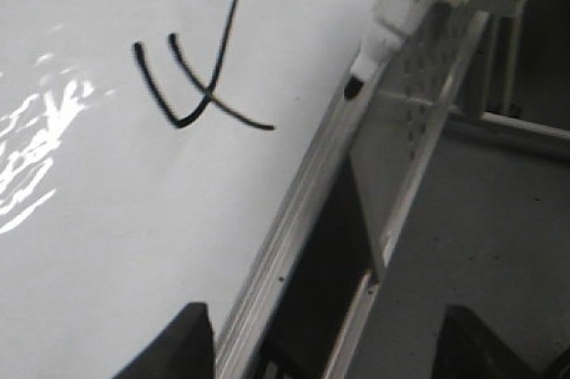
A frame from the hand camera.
Is the whiteboard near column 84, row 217 on the gripper's right or left side? Tell me briefly.
Answer: Left!
if the hand moves 0.056 m straight ahead, does it still fall short of the whiteboard
Reply YES or NO.
Answer: YES.
